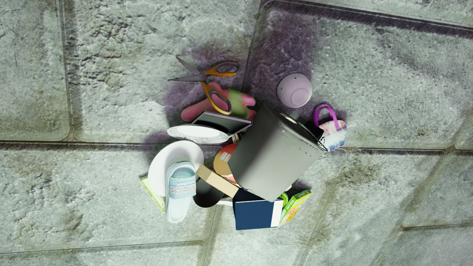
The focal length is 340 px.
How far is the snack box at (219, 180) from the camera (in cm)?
115.5
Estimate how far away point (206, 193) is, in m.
1.199
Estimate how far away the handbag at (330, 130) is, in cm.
119.7
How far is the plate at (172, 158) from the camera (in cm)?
113.4
